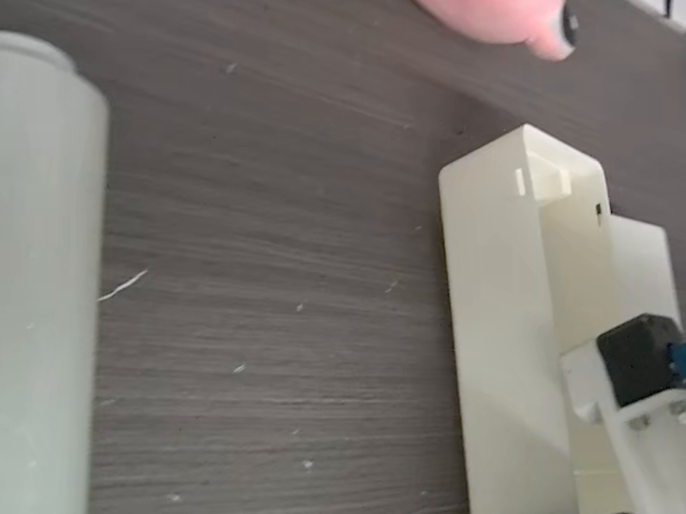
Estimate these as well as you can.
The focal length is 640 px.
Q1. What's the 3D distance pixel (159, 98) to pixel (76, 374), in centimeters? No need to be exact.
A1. 15

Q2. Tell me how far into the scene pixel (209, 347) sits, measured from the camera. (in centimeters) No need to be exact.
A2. 30

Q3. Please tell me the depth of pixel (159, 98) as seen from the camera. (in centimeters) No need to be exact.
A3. 32

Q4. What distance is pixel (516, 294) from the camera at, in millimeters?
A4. 327

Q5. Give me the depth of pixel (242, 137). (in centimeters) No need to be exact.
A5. 34

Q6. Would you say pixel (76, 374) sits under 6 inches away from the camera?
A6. no

